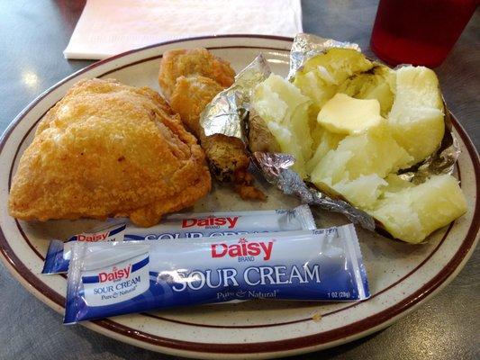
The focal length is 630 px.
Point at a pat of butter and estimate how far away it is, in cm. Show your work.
Position in the image: (349, 114)
Edge pixels: (318, 115), (379, 114)
Size in pixels = √((379 − 318)² + (115 − 114)²) = 61 px
Real size ≈ 3.3 cm
Depth = focal length × real size ÷ size in pixels = 630 × 3.3 ÷ 61 = 34.1 cm
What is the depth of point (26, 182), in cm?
32.3
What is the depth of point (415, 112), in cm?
34.1
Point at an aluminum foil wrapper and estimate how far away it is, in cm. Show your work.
Position in the image: (277, 163)
Edge pixels: (216, 96), (450, 172)
Size in pixels = √((450 − 216)² + (172 − 96)²) = 246 px
Real size ≈ 13.7 cm
Depth = focal length × real size ÷ size in pixels = 630 × 13.7 ÷ 246 = 35.1 cm
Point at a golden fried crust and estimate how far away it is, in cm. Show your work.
Position in the image: (109, 158)
Edge pixels: (17, 171), (201, 149)
Size in pixels = √((201 − 17)² + (171 − 149)²) = 185 px
Real size ≈ 9.6 cm
Depth = focal length × real size ÷ size in pixels = 630 × 9.6 ÷ 185 = 32.7 cm
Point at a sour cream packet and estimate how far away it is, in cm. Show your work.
Position in the image: (212, 273)
Edge pixels: (69, 281), (361, 262)
Size in pixels = √((361 − 69)² + (281 − 262)²) = 293 px
Real size ≈ 14.0 cm
Depth = focal length × real size ÷ size in pixels = 630 × 14.0 ÷ 293 = 30.1 cm
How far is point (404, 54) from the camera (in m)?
0.456
